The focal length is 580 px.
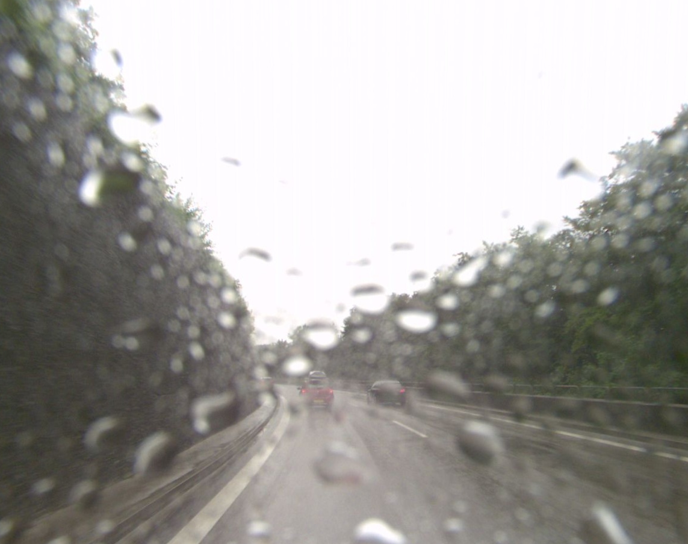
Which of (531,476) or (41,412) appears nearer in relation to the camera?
(41,412)

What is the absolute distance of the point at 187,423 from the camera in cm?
1162

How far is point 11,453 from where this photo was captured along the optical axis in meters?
5.44

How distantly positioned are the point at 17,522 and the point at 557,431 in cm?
1448

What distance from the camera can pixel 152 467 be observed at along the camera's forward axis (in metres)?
8.93

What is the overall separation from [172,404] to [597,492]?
786 cm

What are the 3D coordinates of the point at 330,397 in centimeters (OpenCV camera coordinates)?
(-67, 618, 2824)

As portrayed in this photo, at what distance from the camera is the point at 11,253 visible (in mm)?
6794

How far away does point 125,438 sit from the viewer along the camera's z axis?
834 cm

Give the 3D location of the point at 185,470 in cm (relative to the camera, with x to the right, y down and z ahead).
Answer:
(-247, 305, 869)

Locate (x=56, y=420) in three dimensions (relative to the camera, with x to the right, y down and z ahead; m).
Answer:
(-3.34, 1.70, 6.56)

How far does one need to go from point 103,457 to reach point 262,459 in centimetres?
402

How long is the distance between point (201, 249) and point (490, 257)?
41458 millimetres

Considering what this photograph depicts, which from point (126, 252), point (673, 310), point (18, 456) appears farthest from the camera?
point (673, 310)

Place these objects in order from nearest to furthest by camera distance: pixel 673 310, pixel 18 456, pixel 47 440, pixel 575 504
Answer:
1. pixel 18 456
2. pixel 47 440
3. pixel 575 504
4. pixel 673 310

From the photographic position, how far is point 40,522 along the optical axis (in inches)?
213

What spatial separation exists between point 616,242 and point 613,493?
108 ft

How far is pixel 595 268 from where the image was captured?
3691cm

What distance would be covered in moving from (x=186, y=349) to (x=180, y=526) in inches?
337

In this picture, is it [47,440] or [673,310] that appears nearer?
[47,440]

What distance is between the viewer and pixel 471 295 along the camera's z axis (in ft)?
206

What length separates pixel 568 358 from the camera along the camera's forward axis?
44.0 metres

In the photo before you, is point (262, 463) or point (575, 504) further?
point (262, 463)
